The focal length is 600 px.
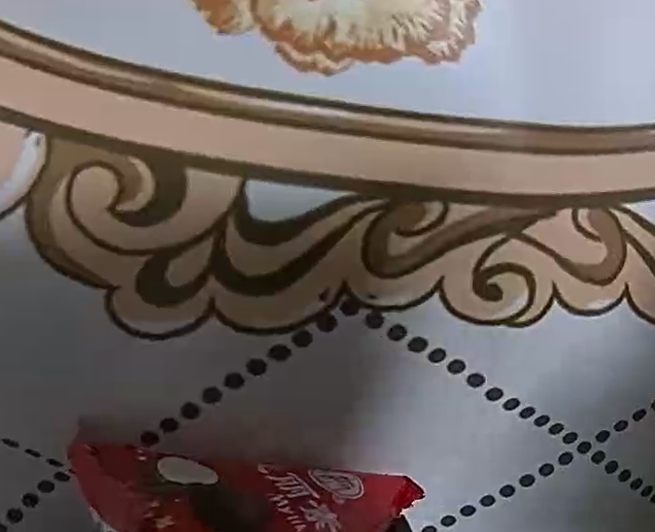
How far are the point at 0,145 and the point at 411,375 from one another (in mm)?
75

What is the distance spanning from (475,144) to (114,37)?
57 millimetres

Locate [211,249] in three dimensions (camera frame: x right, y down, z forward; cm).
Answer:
(-1.7, -0.3, 8.9)

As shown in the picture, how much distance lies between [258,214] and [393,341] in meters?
0.029

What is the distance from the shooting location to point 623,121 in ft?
0.308

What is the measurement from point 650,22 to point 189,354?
102 millimetres

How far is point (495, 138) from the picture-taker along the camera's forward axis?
0.091 meters

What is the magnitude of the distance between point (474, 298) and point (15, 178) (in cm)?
7.5

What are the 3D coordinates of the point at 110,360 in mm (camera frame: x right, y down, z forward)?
(-35, 15, 91)

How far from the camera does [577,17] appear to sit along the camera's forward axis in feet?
0.298

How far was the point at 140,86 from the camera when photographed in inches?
3.30

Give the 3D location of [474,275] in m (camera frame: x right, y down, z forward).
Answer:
(0.024, 0.001, 0.096)

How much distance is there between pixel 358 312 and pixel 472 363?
0.072ft

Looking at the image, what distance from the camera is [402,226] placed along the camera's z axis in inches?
3.64

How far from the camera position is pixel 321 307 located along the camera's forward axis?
93 mm

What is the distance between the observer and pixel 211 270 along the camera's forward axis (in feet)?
0.296

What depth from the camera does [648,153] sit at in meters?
0.095

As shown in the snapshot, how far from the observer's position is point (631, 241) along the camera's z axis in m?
0.098
